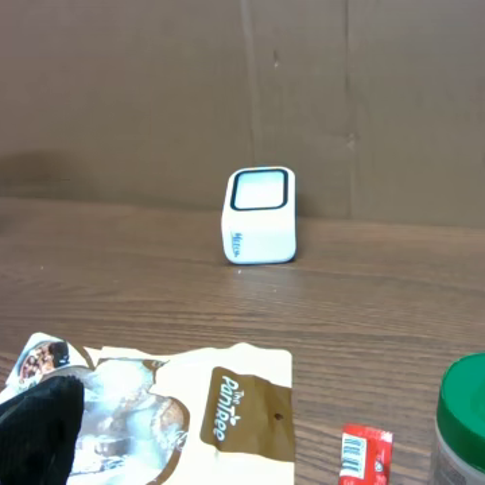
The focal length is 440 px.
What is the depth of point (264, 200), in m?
0.55
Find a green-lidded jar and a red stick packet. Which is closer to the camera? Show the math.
Green-lidded jar: at (478, 439), depth: about 18.9 cm
Red stick packet: at (368, 442), depth: about 29.1 cm
Compare the depths: 18.9 < 29.1
Closer: green-lidded jar
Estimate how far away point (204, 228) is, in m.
0.66
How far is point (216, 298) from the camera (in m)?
0.48
